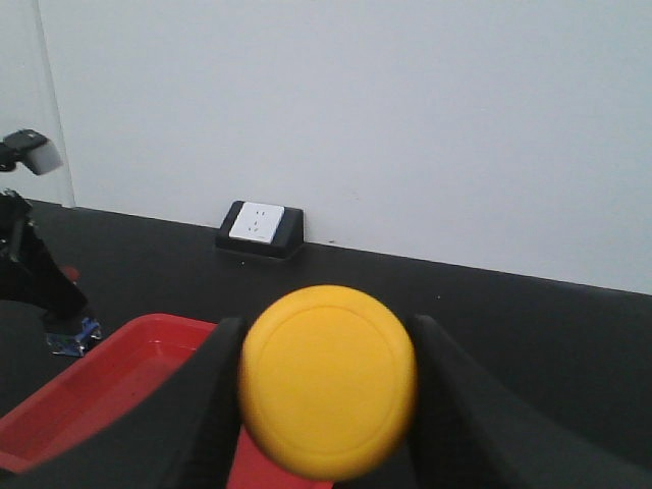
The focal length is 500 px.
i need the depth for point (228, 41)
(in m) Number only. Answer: 0.899
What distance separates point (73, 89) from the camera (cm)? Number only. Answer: 105.6
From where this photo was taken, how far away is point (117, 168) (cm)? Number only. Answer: 109.6
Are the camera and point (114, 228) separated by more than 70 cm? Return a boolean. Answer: true
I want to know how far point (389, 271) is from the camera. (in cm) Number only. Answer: 87.7
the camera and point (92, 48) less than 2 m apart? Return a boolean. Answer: true
